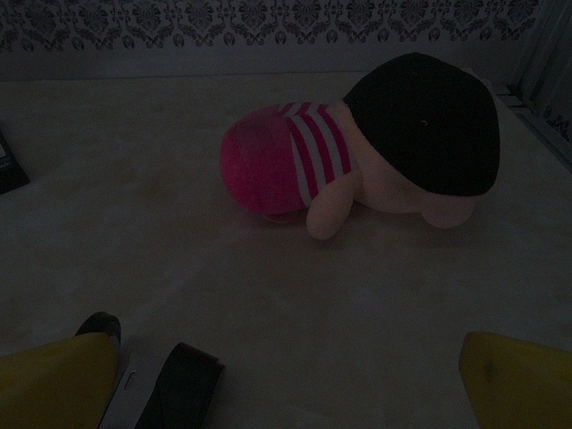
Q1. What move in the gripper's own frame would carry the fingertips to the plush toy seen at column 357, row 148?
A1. Right 1.7 inches / up 0.7 inches / forward 5.6 inches

